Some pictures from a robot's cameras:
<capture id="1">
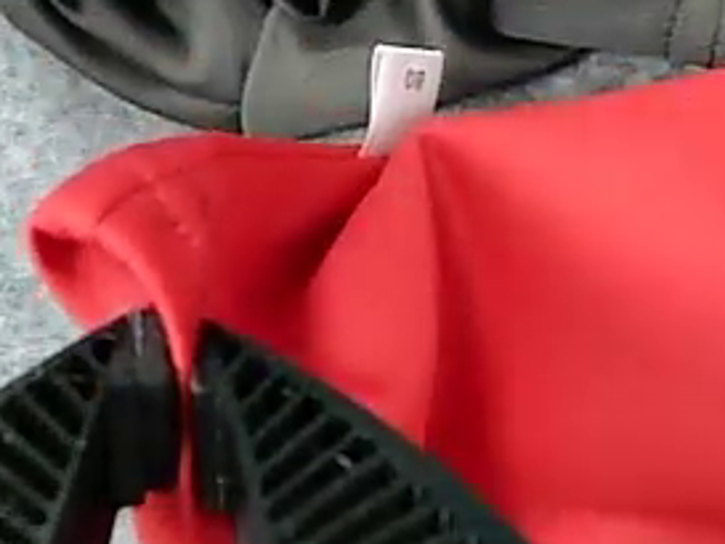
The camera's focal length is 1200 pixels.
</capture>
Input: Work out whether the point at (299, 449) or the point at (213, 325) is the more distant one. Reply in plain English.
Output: Between the point at (299, 449) and the point at (213, 325), the greater distance from the camera belongs to the point at (213, 325).
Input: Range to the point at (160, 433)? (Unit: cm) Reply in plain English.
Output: The range from the camera to the point at (160, 433) is 12 centimetres.
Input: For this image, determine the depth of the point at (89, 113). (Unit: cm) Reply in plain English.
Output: The camera's distance to the point at (89, 113) comes out to 22 centimetres.
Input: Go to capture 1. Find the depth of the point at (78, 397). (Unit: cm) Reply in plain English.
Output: In camera coordinates, the point at (78, 397) has a depth of 12 centimetres.
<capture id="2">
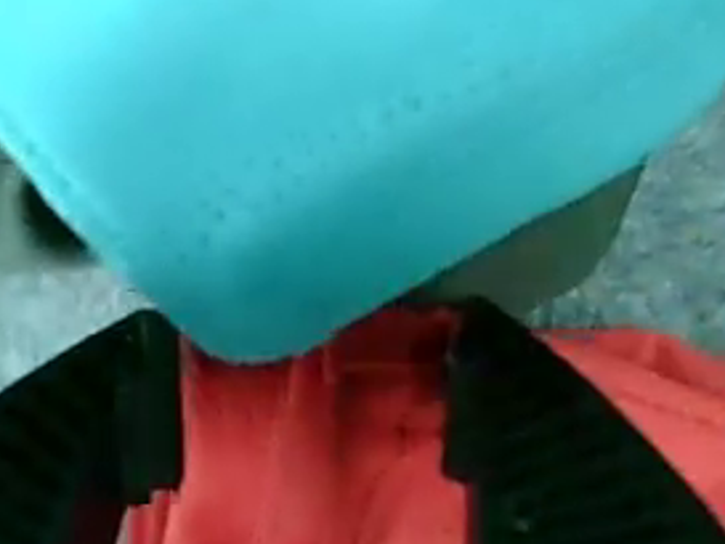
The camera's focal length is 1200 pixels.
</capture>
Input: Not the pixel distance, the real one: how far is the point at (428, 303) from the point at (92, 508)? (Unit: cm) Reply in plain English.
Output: From the point at (428, 303) to the point at (92, 508) it is 5 centimetres.
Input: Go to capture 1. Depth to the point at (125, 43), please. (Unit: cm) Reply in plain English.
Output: The camera's distance to the point at (125, 43) comes out to 21 centimetres.
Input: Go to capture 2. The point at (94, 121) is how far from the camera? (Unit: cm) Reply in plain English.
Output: The image puts the point at (94, 121) at a depth of 9 centimetres.
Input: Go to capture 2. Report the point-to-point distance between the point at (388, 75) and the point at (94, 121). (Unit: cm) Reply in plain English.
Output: The actual distance between the point at (388, 75) and the point at (94, 121) is close to 2 centimetres.
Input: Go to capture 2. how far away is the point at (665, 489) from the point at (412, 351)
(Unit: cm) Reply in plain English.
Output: Straight-line distance, the point at (412, 351) to the point at (665, 489): 4 centimetres.
